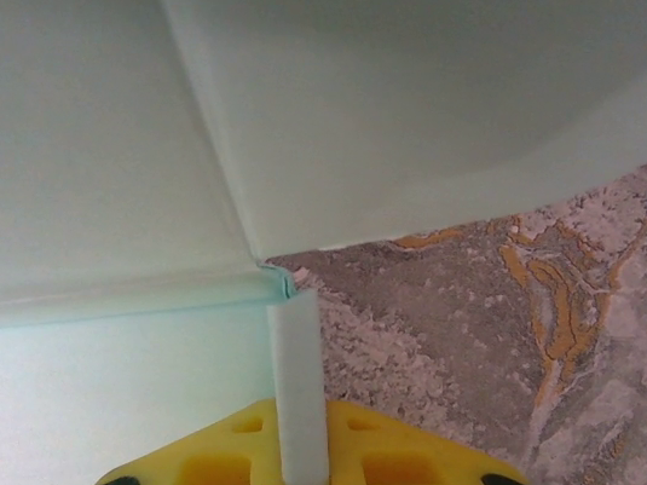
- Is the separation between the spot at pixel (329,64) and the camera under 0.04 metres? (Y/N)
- N
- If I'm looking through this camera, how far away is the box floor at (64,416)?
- 0.104 metres
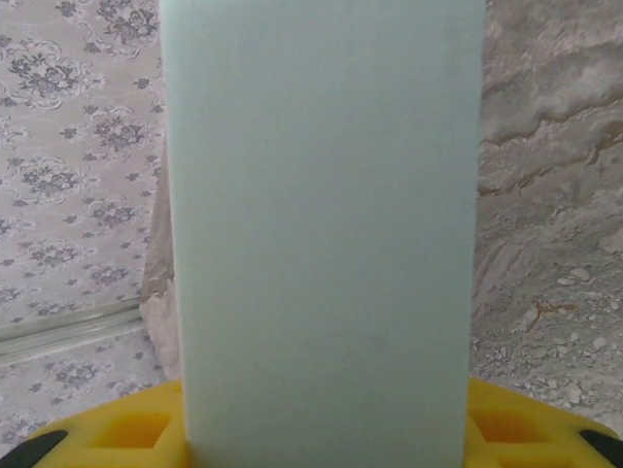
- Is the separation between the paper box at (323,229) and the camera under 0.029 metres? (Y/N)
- N
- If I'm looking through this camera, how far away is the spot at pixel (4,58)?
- 0.326 metres
